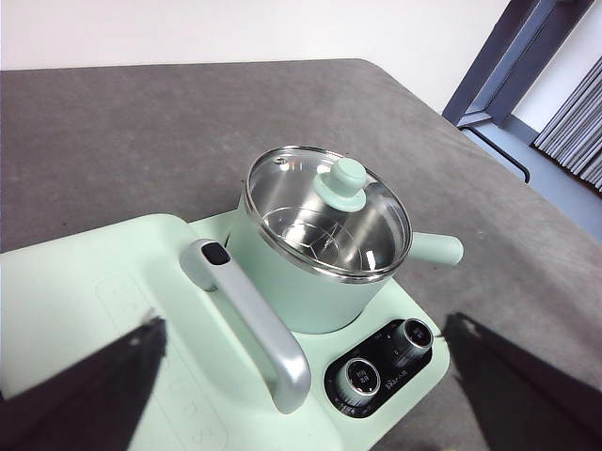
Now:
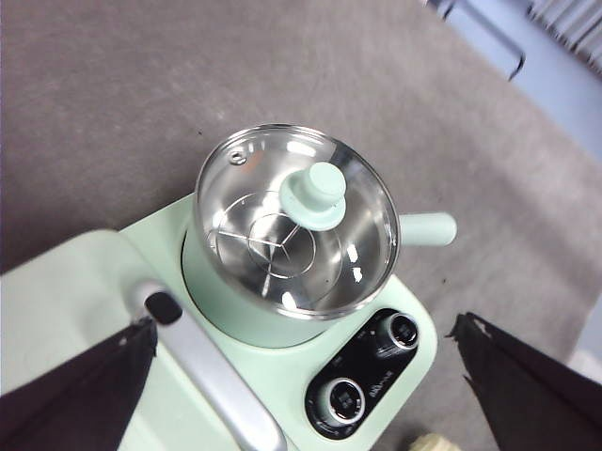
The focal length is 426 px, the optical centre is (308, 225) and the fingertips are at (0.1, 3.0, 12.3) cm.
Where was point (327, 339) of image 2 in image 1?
[348, 333]
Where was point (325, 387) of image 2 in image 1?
[343, 366]
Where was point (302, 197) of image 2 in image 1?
[331, 184]
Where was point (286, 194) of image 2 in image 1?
[318, 183]
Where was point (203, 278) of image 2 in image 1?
[246, 249]
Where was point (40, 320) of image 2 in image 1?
[112, 262]
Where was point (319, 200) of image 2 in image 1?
[345, 184]
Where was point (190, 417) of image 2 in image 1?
[225, 352]
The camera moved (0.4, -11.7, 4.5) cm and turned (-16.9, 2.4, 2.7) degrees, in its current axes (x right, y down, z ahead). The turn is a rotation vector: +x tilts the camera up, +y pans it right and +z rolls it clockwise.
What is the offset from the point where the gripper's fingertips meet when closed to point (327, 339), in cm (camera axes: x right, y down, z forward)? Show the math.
Same point in image 1: (348, 333)
Lens distortion: small
Without the rotation = (348, 333) rotated by (16.9, -2.4, -2.7) degrees = (331, 203)
Disparity in y = 203 - 339 = -136 px
Pixels from centre = 203 - 225 = -22 px
Depth = (focal length * move down - pixels from centre * move ahead) / disparity = (426 * (-11.7) - (-22) * 4.5) / (-136) = (-4984.2 - (-99)) / (-136) = -4885.2 / (-136) = 35.9 cm
Right of the camera = (x - centre x) * depth / focal length = (327 - 308) * 35.9 / 426 = 1.6 cm
Down from the camera = (y - centre y) * depth / focal length = (339 - 225) * 35.9 / 426 = 9.6 cm
Offset = (right, down, depth) - fingertips = (1.6, 9.6, 35.9) - (0.1, 3.0, 12.3) = (1.5, 6.6, 23.6) cm
Between the fingers? no
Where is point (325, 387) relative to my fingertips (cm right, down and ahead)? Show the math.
Same point in image 1: (343, 366)
Lens distortion: small
Without the rotation = (343, 366) rotated by (16.9, -2.4, -2.7) degrees = (327, 234)
Disparity in y = 234 - 387 = -153 px
Pixels from centre = 234 - 225 = 9 px
Depth = (focal length * move down - pixels from centre * move ahead) / disparity = (426 * (-11.7) - 9 * 4.5) / (-153) = (-4984.2 - 40.5) / (-153) = -5024.7 / (-153) = 32.8 cm
Right of the camera = (x - centre x) * depth / focal length = (325 - 308) * 32.8 / 426 = 1.3 cm
Down from the camera = (y - centre y) * depth / focal length = (387 - 225) * 32.8 / 426 = 12.5 cm
Offset = (right, down, depth) - fingertips = (1.3, 12.5, 32.8) - (0.1, 3.0, 12.3) = (1.2, 9.5, 20.5) cm
Between the fingers? no
